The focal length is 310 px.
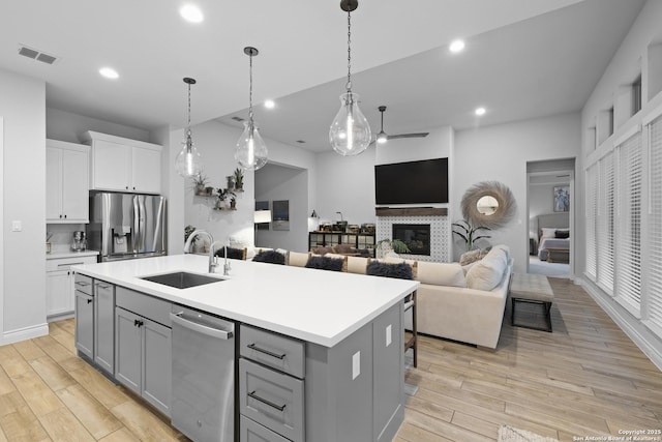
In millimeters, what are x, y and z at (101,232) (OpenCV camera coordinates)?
(-3024, 150, 4078)

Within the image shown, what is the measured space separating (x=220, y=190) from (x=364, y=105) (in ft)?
10.2

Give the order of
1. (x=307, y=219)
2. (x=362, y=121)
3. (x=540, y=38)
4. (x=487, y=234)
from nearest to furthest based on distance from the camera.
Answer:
(x=362, y=121) → (x=540, y=38) → (x=487, y=234) → (x=307, y=219)

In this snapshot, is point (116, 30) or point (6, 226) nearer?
point (116, 30)

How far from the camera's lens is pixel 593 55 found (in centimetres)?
361

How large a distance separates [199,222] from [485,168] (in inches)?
228

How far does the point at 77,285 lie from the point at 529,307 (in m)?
5.22

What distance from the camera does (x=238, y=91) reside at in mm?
3670

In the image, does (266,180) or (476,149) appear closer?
(476,149)

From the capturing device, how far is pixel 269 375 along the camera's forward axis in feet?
4.34

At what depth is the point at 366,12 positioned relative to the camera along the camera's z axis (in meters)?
2.26

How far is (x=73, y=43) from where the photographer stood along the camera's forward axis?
2.68 m

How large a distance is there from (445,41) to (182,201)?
421 cm

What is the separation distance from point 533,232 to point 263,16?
10718 mm

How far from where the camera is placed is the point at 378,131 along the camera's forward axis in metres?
6.71

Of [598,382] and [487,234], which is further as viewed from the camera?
[487,234]

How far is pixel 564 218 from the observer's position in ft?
32.2

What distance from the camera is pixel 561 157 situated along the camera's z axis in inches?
227

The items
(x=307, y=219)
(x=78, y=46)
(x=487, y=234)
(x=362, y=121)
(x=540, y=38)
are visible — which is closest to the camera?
(x=362, y=121)

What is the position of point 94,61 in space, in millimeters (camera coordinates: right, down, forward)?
(-2274, -1533, 2973)

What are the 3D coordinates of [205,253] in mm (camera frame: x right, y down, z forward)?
(-2085, 532, 5125)

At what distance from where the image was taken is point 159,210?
4.64 metres

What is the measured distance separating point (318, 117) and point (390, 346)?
16.0 ft
